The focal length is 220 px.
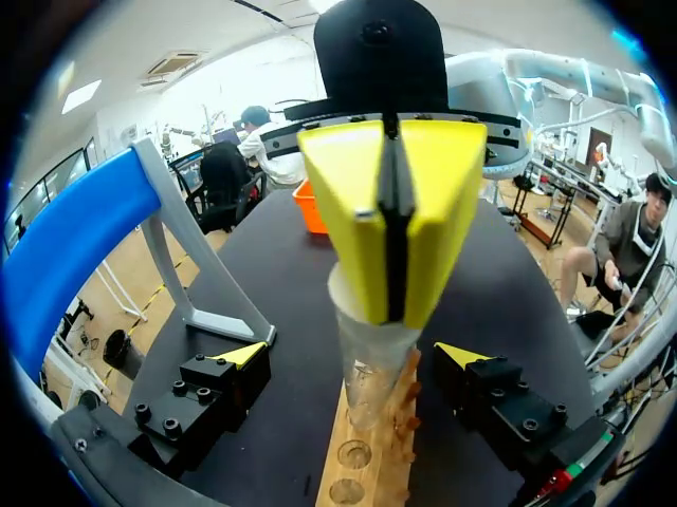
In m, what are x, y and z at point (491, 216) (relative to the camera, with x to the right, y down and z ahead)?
(0.379, -0.129, 0.504)

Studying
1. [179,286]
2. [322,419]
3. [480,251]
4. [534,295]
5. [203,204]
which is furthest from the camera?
[203,204]

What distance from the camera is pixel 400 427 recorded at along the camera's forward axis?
0.171m

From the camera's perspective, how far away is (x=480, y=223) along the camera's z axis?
1.555 ft

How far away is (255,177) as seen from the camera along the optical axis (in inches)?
50.06

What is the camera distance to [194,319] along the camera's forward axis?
28.1 cm

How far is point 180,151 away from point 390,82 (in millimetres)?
3833

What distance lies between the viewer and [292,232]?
1.543 feet

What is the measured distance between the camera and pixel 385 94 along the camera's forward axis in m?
0.091

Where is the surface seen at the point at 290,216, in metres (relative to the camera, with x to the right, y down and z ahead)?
(-0.145, -0.119, 0.533)

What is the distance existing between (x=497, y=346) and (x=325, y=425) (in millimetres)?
236

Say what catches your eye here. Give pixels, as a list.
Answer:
- tube [371,370]

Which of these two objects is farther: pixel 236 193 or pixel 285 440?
pixel 236 193

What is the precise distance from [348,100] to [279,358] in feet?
0.891

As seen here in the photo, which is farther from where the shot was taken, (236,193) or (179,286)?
(236,193)

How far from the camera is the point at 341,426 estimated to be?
6.98 inches

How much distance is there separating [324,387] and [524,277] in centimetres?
38.9

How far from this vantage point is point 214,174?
1.049 metres
